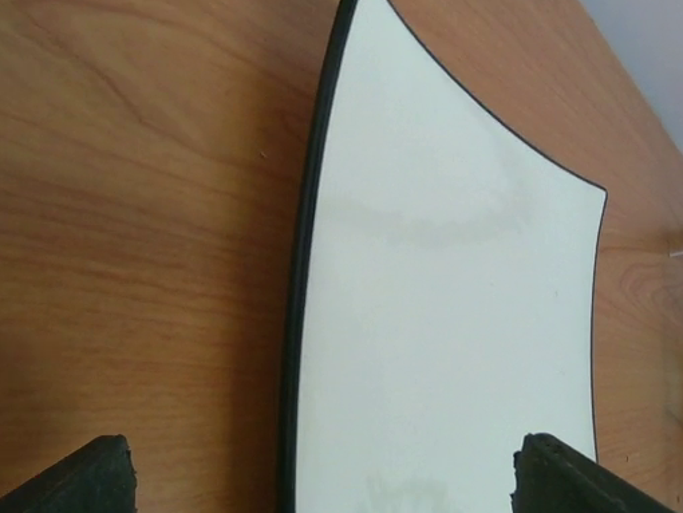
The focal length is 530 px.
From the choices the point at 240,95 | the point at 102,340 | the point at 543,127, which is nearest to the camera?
the point at 102,340

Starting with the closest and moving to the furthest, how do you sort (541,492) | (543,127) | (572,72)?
(541,492), (543,127), (572,72)

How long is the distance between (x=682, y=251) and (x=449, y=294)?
0.519 m

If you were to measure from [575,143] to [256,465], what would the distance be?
307 mm

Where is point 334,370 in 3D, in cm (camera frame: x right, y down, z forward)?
(-0.2, 3.0, 13.6)

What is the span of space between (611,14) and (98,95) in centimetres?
44.1

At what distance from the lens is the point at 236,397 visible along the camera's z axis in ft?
0.429

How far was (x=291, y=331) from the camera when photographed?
12.5cm

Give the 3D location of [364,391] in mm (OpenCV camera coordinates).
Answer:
(6, 38, 146)

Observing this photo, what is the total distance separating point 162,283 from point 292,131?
0.063 m

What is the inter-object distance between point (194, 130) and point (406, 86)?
7.0 centimetres

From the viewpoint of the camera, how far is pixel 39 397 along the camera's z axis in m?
0.096

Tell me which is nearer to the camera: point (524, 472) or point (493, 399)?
point (524, 472)

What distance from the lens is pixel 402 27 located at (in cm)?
16.0

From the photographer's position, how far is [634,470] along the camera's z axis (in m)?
0.376

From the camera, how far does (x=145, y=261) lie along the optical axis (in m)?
0.116

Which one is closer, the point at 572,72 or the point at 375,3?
the point at 375,3

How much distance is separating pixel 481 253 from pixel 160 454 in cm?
13.9

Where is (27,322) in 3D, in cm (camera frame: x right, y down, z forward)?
(-6.0, 1.3, 9.7)

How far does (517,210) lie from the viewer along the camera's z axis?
8.94 inches

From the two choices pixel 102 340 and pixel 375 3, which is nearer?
pixel 102 340

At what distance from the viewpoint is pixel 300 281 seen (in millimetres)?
126

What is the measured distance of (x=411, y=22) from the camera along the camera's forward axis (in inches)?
8.41
